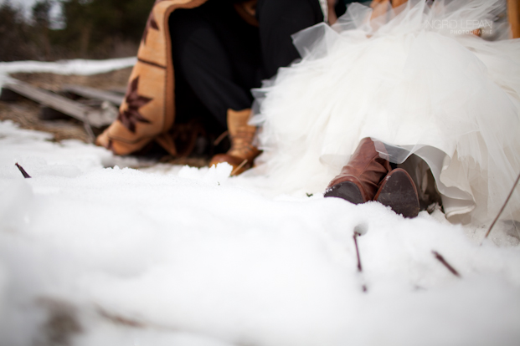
**Question:** Is point [394, 89] less than 14 inches away from where the picture was taken?
**Answer:** no

**Question:** Camera-to-brown leather boot located at [359, 175] range (inches)?
**Answer:** about 27.5 inches

**Question:** What's the distance from my viewpoint to the dry stick located at [501, 209] (inches)?
**Answer:** about 19.9 inches

